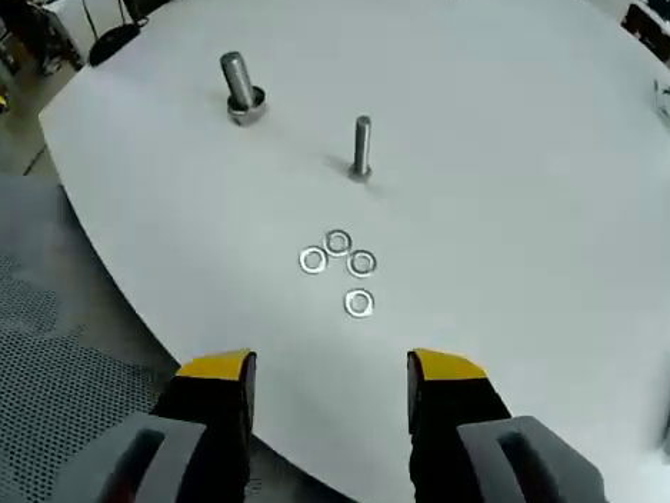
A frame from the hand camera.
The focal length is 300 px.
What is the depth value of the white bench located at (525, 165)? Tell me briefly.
Roughly 0.227 metres from the viewpoint.
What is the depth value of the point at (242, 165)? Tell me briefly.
Roughly 0.234 metres from the viewpoint.
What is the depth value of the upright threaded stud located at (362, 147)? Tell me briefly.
Roughly 0.192 metres from the viewpoint.
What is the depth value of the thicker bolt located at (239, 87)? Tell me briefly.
Roughly 0.214 metres from the viewpoint.
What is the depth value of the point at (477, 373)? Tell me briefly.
Roughly 0.085 metres from the viewpoint.
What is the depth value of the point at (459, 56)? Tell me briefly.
Roughly 0.277 metres from the viewpoint.
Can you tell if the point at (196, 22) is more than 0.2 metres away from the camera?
Yes
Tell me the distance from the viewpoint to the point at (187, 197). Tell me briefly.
About 0.226 metres from the camera.
